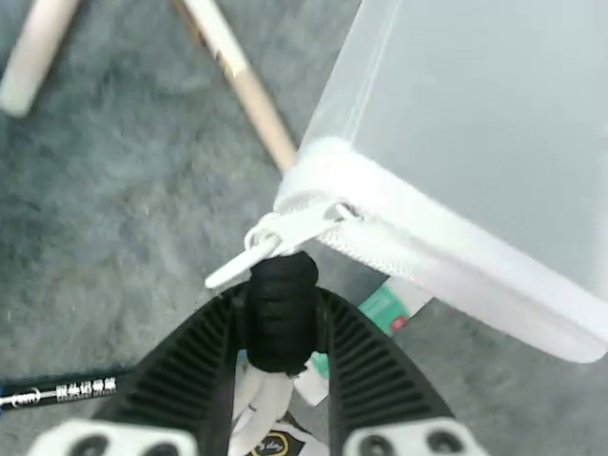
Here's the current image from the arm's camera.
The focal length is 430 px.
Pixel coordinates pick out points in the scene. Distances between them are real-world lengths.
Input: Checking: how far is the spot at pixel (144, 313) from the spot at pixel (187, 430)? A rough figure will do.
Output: Just about 128 mm.
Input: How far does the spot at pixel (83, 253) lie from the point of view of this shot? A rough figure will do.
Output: Maybe 194 mm.
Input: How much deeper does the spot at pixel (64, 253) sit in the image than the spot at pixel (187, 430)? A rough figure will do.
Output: The spot at pixel (64, 253) sits 113 mm further back.
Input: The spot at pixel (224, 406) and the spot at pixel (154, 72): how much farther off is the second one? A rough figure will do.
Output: Approximately 100 mm.
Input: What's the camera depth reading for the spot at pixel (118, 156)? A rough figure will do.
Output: Around 194 mm.
